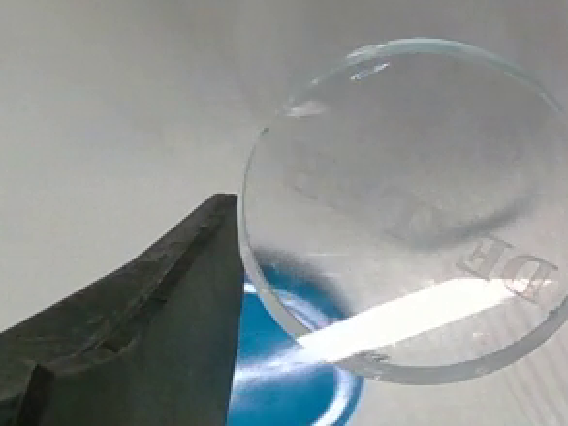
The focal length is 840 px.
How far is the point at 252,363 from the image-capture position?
193 mm

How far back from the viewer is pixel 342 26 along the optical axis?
0.162 metres

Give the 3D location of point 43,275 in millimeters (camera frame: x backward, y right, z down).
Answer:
(-197, -51, 13)

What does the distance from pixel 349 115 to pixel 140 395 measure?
7.1cm

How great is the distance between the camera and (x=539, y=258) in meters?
0.148

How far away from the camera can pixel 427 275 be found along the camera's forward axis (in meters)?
0.153

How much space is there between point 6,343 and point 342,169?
0.243 feet

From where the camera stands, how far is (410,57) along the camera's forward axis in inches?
5.74

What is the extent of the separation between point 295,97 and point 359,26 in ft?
0.065

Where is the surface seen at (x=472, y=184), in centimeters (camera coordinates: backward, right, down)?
(-14.9, 3.4, -0.5)

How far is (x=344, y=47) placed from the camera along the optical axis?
0.164 meters

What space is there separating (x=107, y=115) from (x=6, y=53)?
23mm

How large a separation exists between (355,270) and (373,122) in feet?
0.090

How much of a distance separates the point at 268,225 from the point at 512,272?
0.045 m

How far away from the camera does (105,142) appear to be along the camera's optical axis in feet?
0.594

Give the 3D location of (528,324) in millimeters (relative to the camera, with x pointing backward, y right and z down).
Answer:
(-149, 44, 20)

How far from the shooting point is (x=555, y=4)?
0.500ft

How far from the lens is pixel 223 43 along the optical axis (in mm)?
168
